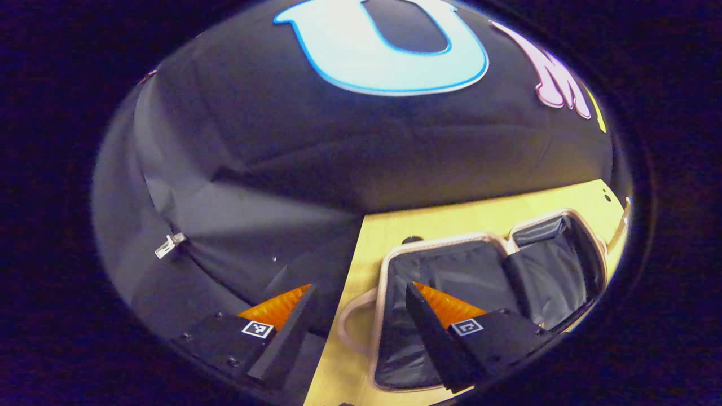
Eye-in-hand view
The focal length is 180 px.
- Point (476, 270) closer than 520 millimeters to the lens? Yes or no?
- Yes.
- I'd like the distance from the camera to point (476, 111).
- 211 millimeters.
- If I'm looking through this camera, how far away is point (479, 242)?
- 252 millimeters.
